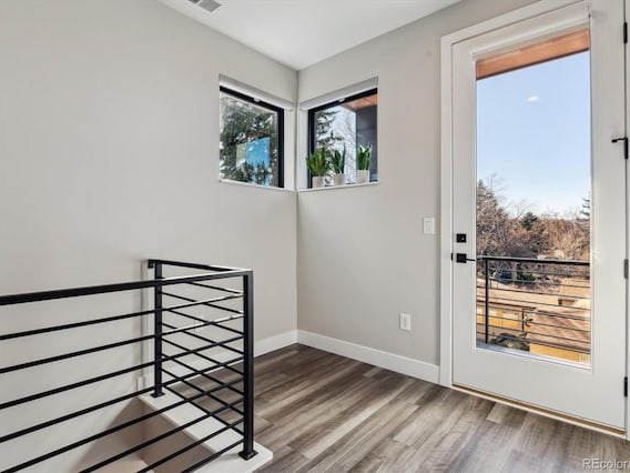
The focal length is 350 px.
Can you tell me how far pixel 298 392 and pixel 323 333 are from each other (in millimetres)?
855

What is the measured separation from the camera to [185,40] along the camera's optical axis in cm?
245

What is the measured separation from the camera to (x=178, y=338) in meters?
2.39

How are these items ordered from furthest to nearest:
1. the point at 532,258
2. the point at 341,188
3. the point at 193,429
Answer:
the point at 341,188 → the point at 532,258 → the point at 193,429

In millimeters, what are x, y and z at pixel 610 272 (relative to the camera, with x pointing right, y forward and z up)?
(1545, 1926, -189)

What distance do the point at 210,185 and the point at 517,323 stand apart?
2238 mm

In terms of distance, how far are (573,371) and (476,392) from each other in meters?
0.57

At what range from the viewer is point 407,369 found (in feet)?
8.65

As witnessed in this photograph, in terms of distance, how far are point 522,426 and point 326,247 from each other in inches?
71.6

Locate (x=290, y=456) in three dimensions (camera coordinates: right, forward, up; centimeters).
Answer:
(-12, 168, -105)

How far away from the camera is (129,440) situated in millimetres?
2164

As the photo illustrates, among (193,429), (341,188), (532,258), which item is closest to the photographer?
(193,429)

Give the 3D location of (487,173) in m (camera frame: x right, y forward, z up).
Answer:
(1.10, 2.33, 0.40)

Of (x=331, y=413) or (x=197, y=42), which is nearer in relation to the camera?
(x=331, y=413)

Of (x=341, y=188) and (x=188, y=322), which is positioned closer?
(x=188, y=322)

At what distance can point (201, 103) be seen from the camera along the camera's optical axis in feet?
8.33

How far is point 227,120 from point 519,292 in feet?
7.93

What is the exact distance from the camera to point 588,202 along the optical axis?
78.6 inches

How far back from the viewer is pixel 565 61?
207 cm

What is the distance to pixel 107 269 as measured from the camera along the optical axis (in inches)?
80.2

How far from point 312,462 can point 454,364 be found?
1237 millimetres

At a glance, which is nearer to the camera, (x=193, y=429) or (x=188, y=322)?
(x=193, y=429)

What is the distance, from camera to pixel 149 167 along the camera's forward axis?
7.33 feet
